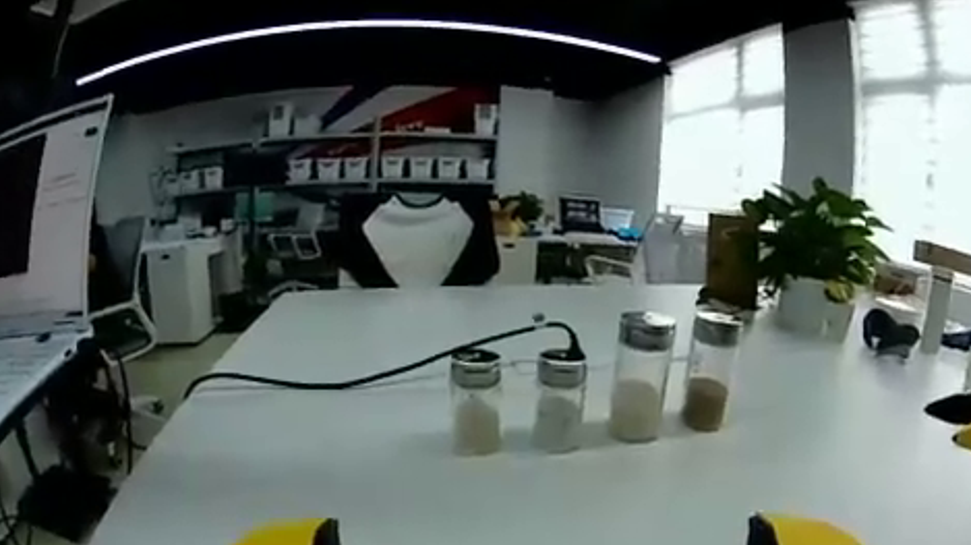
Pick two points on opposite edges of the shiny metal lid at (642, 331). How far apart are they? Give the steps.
Actual span ~ 5.1 cm
Endpoints: (620, 331), (673, 331)
Span in the image = 673 - 620 = 53 px
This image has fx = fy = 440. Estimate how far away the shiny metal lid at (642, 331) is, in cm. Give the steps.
Distance = focal length * actual span / span in the image = 440 * 5.1 / 53 = 42.3 cm
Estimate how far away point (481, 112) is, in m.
4.636
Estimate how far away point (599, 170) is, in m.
5.317
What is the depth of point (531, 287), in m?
1.188
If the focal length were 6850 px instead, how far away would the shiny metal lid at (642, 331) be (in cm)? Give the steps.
Distance = focal length * actual span / span in the image = 6850 * 5.1 / 53 = 659.2 cm
